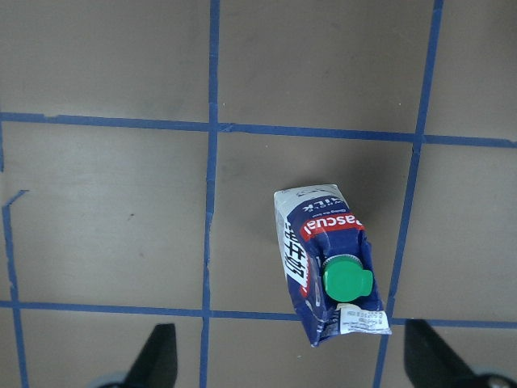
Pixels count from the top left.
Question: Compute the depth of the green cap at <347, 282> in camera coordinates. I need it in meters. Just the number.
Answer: 0.267

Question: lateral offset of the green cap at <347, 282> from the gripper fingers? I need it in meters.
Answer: right by 0.050

